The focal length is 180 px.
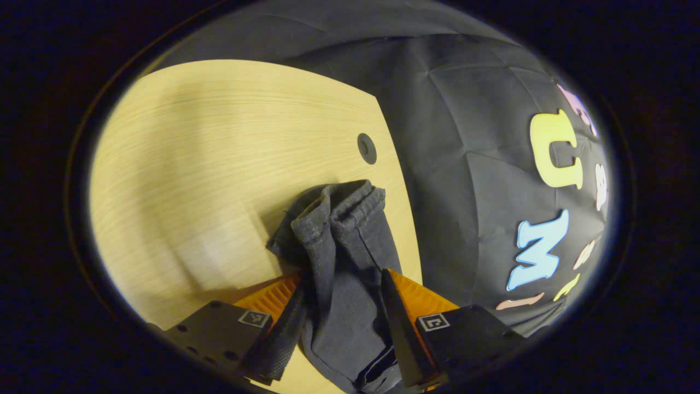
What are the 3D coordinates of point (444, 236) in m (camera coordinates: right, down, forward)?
(0.383, 0.161, 0.618)

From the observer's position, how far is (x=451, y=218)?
0.59 m

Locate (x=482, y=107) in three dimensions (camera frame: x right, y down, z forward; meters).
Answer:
(0.502, -0.400, 0.423)

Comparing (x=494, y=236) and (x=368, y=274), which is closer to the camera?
(x=368, y=274)

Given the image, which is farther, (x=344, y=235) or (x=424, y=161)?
(x=424, y=161)

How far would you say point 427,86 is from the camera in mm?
529

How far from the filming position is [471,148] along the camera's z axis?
497mm

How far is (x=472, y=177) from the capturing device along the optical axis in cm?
51.4

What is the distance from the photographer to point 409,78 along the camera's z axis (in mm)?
561

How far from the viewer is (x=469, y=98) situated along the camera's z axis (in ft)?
1.45

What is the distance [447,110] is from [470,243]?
23.71 inches

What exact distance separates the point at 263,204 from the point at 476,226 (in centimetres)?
69.5

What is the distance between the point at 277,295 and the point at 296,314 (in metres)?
0.02

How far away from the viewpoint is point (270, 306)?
77mm

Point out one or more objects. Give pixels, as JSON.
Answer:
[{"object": "bunched cuffs", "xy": [339, 219]}]

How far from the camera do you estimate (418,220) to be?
66.9cm

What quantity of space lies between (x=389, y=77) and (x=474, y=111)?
1.383ft
